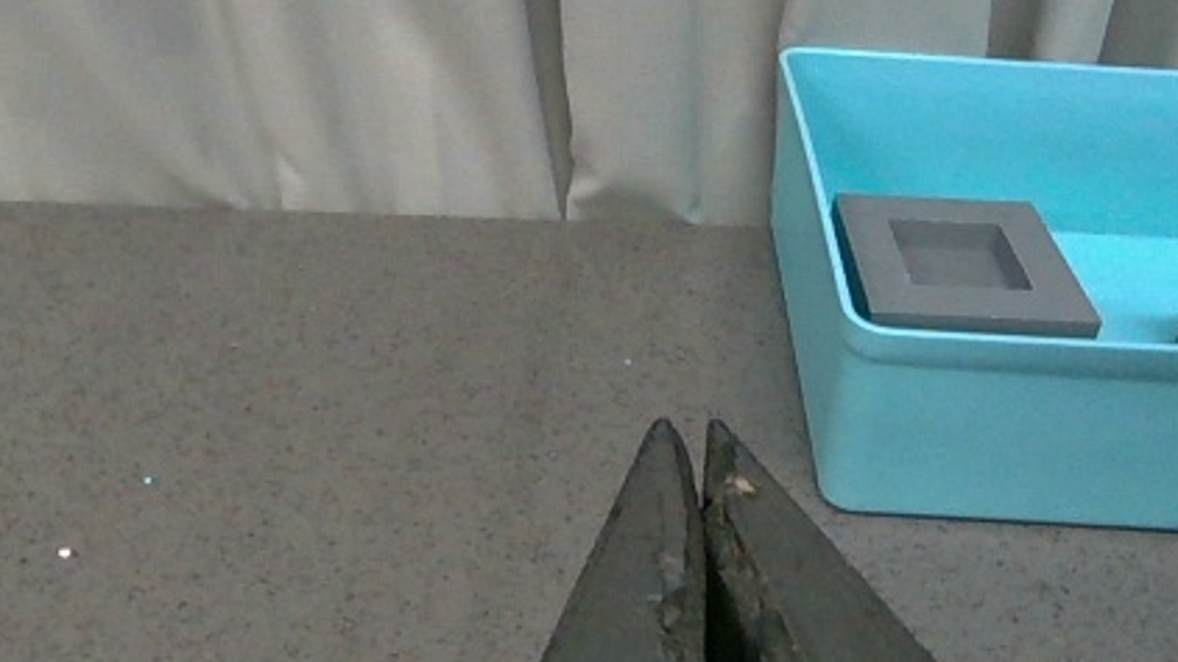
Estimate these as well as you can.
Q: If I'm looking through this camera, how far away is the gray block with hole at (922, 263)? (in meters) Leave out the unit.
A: 0.477
